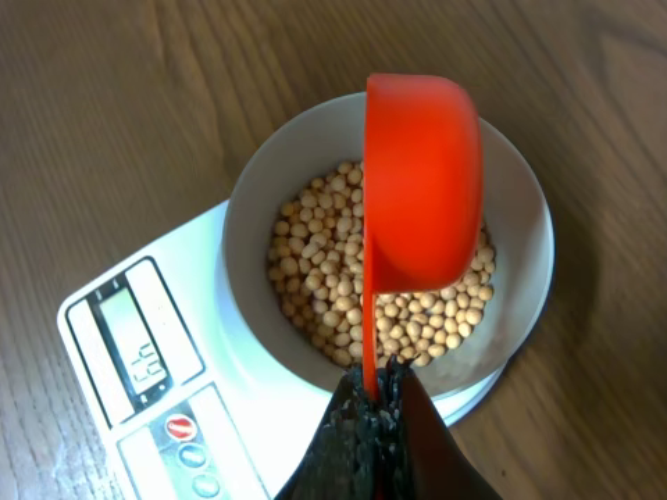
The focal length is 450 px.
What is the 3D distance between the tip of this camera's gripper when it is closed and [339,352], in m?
0.090

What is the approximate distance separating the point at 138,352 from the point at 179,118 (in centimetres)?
14.3

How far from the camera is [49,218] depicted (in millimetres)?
275

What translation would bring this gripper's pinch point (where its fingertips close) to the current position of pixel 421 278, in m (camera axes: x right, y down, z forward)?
(0.016, -0.027, 0.021)

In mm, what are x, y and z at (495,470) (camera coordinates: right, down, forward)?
(78, 106, 211)

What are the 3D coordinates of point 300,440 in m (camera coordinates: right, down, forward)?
(-0.014, 0.085, 0.203)

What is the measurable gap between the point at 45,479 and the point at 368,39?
11.98 inches

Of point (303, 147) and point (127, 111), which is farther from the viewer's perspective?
point (127, 111)

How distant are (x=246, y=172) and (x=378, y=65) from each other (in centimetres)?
14.9

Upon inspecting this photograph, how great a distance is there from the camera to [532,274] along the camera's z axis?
0.159 meters

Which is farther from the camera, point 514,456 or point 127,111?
point 127,111

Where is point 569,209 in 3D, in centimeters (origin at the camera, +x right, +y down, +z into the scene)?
(13.1, -2.3, 24.2)

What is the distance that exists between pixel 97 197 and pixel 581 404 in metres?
0.289

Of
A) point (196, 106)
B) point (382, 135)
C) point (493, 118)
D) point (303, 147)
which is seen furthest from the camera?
point (196, 106)

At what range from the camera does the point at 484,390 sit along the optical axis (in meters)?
0.198

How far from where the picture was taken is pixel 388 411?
0.254 feet

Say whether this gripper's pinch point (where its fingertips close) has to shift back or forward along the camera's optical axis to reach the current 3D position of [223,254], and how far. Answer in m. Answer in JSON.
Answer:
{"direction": "forward", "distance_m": 0.071}

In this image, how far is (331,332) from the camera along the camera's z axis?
188mm

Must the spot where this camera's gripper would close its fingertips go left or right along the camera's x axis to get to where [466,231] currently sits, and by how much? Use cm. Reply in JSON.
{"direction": "right", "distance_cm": 2.7}

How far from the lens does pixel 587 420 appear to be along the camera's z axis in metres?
0.212

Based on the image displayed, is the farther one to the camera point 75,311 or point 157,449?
point 75,311

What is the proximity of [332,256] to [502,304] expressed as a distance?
0.072 metres

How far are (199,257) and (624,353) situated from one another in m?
0.221

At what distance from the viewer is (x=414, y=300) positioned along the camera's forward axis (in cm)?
19.1

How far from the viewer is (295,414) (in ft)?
0.674

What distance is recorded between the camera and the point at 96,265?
0.263 meters

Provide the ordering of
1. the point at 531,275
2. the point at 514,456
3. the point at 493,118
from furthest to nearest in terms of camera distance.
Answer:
the point at 493,118 → the point at 514,456 → the point at 531,275
